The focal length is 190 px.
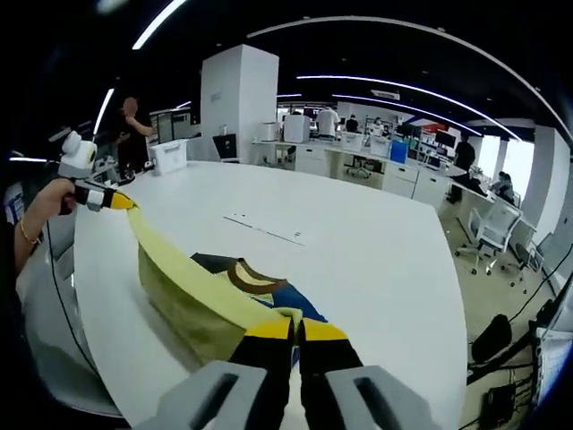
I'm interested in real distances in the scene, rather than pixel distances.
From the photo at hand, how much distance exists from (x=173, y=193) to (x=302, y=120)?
192.3 centimetres

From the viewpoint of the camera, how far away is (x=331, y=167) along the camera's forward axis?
8.325 feet

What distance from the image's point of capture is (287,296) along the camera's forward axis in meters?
0.336

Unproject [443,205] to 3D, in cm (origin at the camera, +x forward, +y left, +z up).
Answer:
(284.9, -296.0, 48.4)

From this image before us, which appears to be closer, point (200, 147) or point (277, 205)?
point (277, 205)

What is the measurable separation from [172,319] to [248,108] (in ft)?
9.816

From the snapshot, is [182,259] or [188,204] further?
[188,204]

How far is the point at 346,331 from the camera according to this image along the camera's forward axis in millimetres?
280

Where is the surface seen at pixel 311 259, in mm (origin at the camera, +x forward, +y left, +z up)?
(439, -41, -69)

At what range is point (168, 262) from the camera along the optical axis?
6.19 inches

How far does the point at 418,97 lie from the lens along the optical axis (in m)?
3.697

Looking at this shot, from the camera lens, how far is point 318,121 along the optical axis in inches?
149.06

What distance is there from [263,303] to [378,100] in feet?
22.315

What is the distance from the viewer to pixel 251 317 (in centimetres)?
12.2

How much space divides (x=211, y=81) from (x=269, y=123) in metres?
1.349

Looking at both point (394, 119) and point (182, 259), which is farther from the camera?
point (394, 119)

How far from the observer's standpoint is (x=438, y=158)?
3.564 meters
